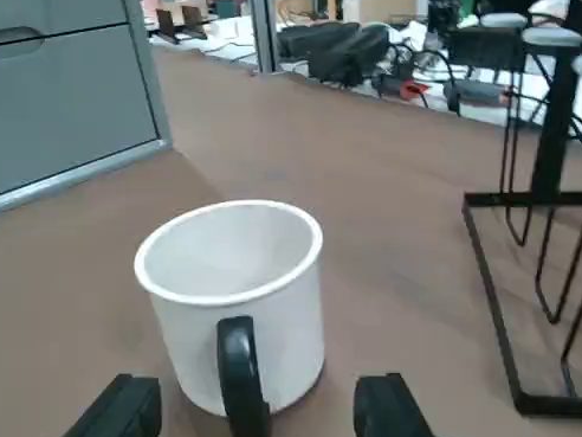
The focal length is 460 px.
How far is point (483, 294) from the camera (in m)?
0.31
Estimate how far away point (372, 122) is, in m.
0.65
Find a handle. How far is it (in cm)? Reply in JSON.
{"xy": [247, 412], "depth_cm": 18.9}
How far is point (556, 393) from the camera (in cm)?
23.9
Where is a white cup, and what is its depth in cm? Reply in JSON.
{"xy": [227, 271], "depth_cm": 28.9}
